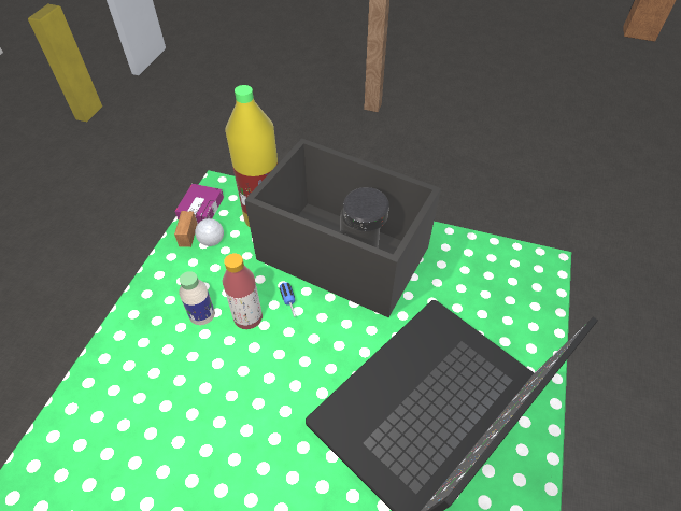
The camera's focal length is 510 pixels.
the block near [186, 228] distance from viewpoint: 106cm
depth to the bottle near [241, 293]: 87cm
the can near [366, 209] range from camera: 95cm
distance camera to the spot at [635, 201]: 210cm
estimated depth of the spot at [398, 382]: 88cm
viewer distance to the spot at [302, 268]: 100cm
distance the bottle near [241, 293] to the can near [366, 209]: 27cm
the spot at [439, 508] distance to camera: 59cm
